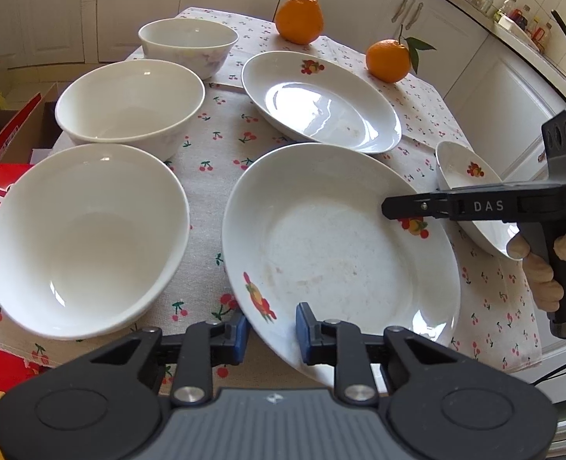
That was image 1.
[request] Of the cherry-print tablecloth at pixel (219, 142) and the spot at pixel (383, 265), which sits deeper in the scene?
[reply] The cherry-print tablecloth at pixel (219, 142).
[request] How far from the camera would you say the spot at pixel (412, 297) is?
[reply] 193 mm.
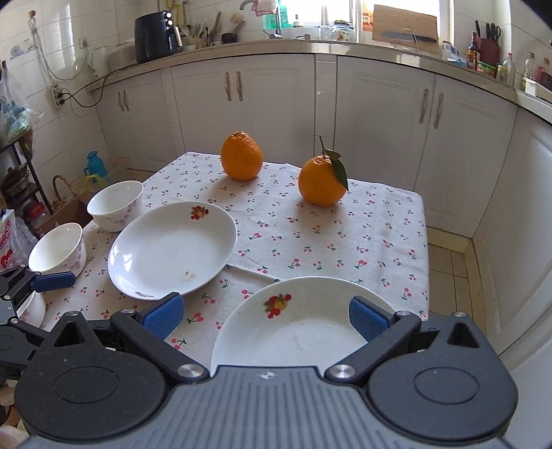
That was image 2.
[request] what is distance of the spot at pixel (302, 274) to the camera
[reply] 318 mm.
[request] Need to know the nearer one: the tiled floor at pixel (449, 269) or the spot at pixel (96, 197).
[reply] The spot at pixel (96, 197).
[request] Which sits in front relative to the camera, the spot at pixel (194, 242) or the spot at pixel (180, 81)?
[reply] The spot at pixel (194, 242).
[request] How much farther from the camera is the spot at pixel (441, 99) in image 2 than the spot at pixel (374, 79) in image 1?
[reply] 255 mm.
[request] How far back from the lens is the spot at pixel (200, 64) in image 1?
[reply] 245 mm.
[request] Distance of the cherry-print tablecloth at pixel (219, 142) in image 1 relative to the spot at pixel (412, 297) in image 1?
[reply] 202 mm.
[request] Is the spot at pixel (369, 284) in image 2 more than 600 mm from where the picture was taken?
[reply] No.
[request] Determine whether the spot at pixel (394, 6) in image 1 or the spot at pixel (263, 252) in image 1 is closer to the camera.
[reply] The spot at pixel (263, 252) in image 1.
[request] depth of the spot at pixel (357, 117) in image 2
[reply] 905 mm.
